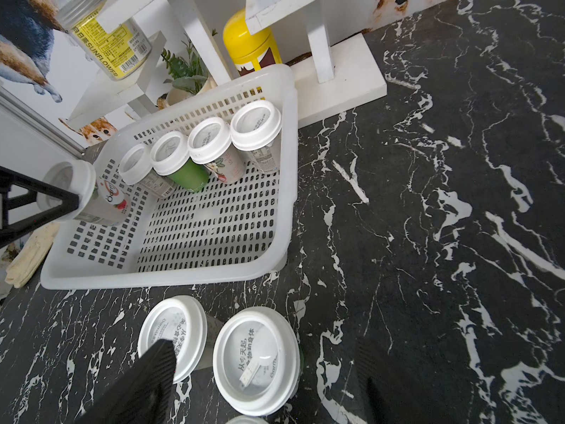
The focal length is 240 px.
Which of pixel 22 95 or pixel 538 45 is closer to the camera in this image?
pixel 538 45

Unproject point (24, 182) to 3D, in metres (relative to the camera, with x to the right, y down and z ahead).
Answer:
(-0.255, -0.028, 0.215)

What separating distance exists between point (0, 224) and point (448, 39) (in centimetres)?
59.0

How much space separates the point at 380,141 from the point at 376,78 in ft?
0.334

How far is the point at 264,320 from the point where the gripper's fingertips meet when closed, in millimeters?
104

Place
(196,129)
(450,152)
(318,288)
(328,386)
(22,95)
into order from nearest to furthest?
(328,386) < (318,288) < (450,152) < (196,129) < (22,95)

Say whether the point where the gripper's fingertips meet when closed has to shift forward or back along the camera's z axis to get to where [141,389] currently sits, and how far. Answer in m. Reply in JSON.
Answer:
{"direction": "back", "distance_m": 0.027}

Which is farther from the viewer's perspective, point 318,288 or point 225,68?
point 225,68

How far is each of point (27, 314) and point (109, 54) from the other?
1.600 feet

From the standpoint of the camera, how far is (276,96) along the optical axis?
0.325 metres

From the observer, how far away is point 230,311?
289mm

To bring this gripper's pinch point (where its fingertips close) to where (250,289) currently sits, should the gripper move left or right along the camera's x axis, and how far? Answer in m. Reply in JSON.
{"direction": "left", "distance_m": 0.034}

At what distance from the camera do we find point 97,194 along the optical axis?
0.297 meters

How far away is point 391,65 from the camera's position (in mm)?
390

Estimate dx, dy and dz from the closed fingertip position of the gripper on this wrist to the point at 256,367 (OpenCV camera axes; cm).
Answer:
(-1.4, 6.4, 9.1)

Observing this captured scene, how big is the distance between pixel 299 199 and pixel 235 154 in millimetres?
116

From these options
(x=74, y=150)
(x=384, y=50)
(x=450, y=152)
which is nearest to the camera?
(x=450, y=152)

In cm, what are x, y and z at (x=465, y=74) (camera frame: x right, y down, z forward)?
(23.9, -16.8, 33.3)

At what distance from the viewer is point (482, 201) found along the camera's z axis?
0.833 ft

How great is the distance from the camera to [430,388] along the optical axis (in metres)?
0.200

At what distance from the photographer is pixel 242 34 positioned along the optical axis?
0.346 meters

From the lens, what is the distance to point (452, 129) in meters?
0.303

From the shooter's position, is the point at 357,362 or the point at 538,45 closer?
the point at 357,362

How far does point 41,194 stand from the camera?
256 mm

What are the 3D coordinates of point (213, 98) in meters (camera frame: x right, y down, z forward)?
(-0.105, -0.158, 0.352)

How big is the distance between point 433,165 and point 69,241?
1.605 ft

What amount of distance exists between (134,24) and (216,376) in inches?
16.86
